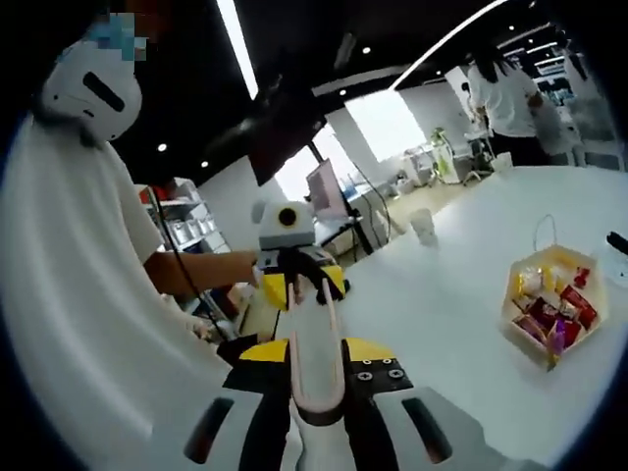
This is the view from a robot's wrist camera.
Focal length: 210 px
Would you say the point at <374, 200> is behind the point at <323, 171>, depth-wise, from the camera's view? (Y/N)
Y.

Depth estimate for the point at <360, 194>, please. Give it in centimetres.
Approximately 212 centimetres.

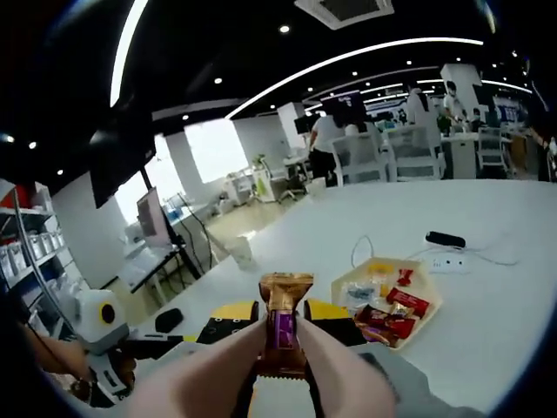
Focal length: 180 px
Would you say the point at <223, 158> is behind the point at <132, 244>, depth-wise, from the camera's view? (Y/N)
Y.

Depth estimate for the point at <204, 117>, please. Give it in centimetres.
Approximately 450 centimetres.

